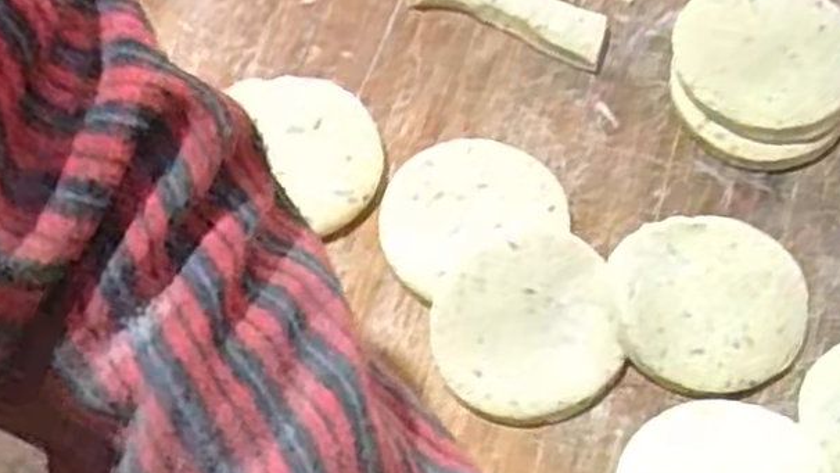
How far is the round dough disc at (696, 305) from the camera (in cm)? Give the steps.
Edge pixels: (616, 305), (809, 305)
Physical size ≈ 7.7 cm
Apparent size = 809 - 616 = 193 px
Focal length ≈ 1000 px
Depth = focal length · physical size / apparent size = 1000 · 7.7 / 193 = 39.9 cm
